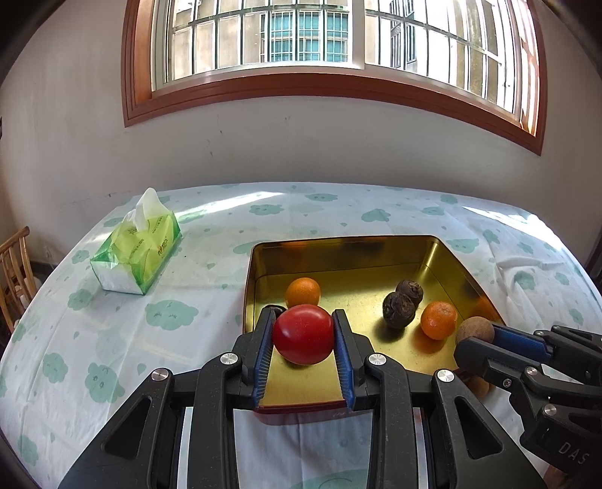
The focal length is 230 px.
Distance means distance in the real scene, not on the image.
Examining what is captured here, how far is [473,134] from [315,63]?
533mm

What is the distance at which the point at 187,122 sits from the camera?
21.33 inches

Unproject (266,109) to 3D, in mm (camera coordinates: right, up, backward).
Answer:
(-97, 392, -530)

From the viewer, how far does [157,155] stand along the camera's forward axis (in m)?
0.598

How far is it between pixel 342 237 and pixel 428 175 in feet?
1.752

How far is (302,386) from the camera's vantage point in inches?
6.73

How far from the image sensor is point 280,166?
626 millimetres

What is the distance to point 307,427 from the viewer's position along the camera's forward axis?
14.1cm

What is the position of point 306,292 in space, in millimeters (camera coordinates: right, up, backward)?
(3, -36, -221)

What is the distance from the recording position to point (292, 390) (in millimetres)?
168

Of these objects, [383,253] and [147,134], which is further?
[147,134]

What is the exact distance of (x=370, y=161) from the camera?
601 mm

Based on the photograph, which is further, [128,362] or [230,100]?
[230,100]

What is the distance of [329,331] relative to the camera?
4.06 inches

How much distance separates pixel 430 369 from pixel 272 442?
154mm

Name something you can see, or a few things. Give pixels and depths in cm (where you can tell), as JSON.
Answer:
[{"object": "green tissue pack", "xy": [137, 249], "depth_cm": 24.1}, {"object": "red tomato", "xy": [303, 334], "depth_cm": 9.9}, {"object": "window", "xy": [301, 34]}, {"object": "cloud-print tablecloth", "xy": [112, 331], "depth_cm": 19.4}, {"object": "gold tin tray", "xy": [353, 263], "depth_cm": 28.3}]

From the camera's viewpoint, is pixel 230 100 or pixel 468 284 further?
pixel 230 100

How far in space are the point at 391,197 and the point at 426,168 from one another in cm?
24.4
